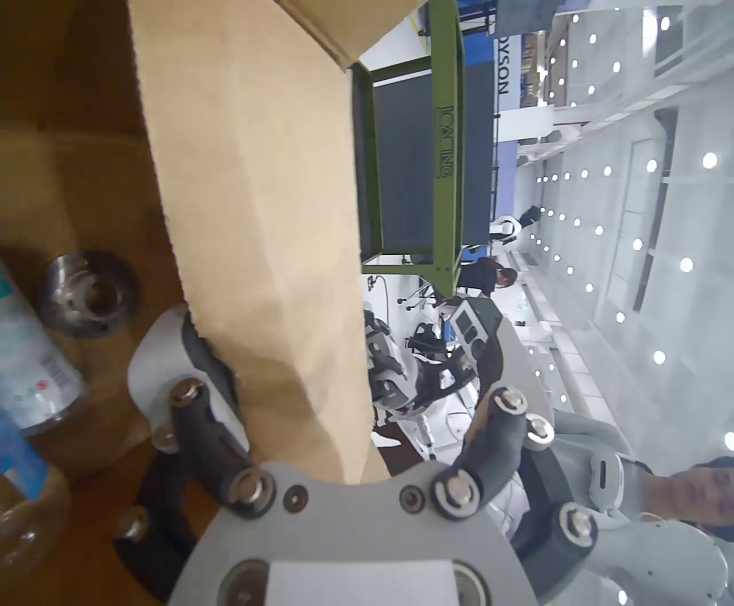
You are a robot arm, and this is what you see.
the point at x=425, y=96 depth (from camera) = 1060 millimeters.
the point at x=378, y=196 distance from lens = 1088 millimeters.
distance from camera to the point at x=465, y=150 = 1056 millimeters.
